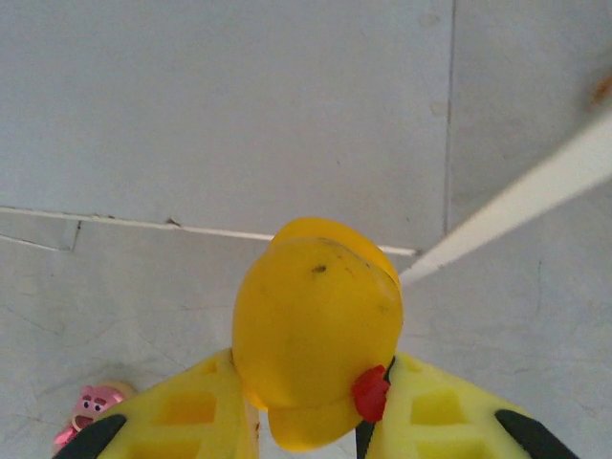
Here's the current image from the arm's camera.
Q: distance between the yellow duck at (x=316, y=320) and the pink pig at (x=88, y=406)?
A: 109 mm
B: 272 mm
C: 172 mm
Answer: B
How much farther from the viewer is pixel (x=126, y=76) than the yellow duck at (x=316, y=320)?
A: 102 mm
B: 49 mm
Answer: A
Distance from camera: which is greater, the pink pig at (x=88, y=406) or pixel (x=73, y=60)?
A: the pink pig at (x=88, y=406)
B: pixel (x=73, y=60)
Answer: A
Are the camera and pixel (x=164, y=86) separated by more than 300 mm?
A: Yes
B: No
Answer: B
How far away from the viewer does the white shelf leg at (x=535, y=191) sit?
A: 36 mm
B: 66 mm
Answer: B
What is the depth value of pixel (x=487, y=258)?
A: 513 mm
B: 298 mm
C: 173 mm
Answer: B
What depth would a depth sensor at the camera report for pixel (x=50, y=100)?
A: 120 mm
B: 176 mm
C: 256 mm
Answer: B
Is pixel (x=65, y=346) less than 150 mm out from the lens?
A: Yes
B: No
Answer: B
